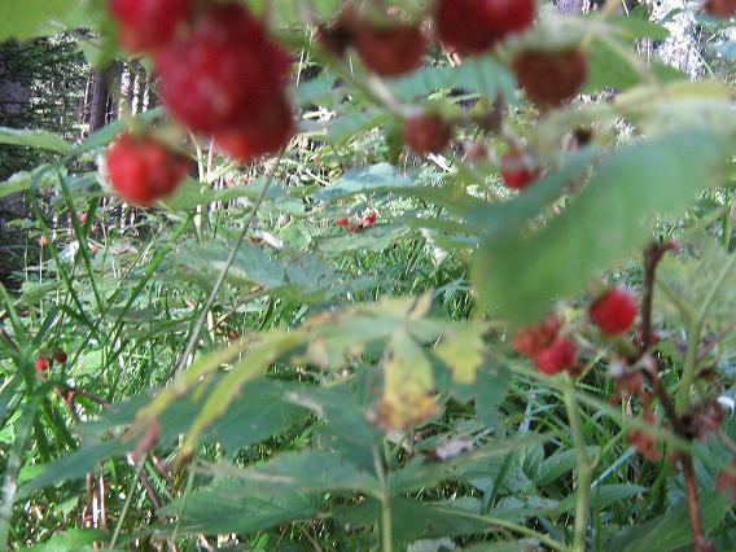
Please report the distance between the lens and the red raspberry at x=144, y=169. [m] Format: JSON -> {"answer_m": 0.228}
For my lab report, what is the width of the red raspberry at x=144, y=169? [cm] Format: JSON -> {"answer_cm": 1.3}
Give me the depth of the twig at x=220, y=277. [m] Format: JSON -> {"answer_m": 0.437}
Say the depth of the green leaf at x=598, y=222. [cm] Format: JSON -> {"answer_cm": 19.4}
